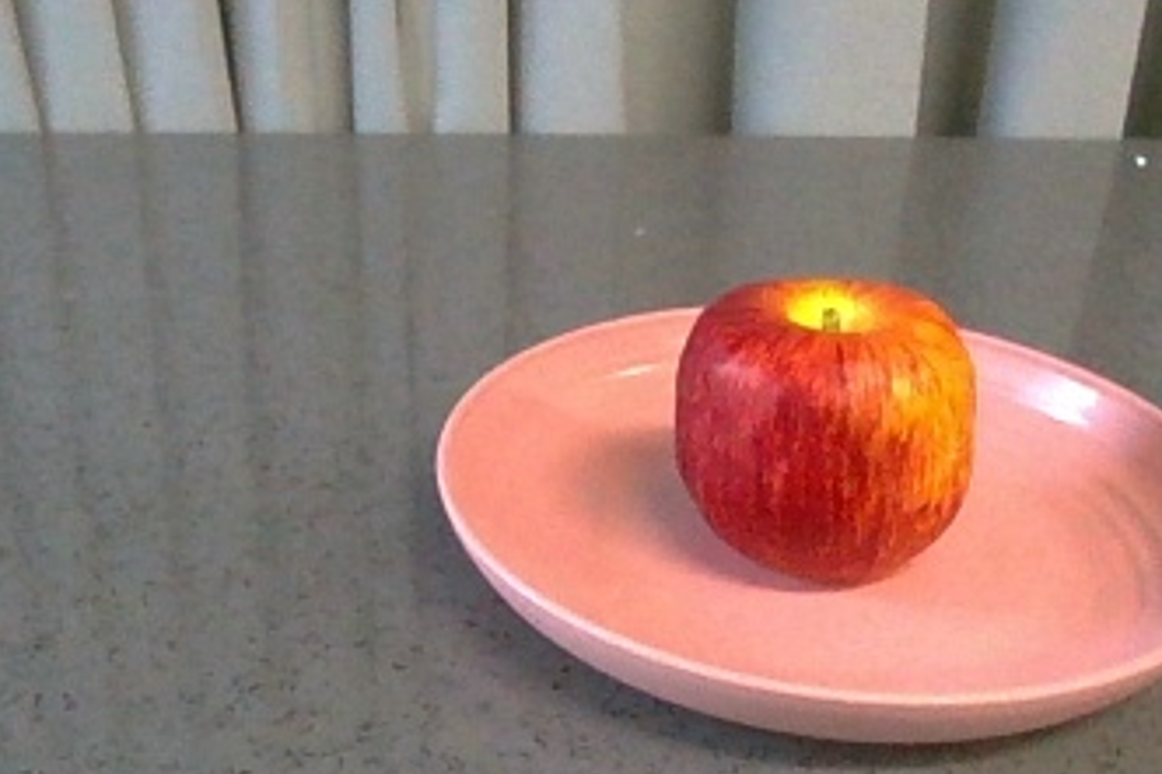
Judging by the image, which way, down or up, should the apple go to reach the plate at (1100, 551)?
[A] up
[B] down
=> B
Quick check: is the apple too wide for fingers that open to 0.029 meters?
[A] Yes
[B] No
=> A
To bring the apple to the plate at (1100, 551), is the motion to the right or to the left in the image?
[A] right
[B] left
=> A
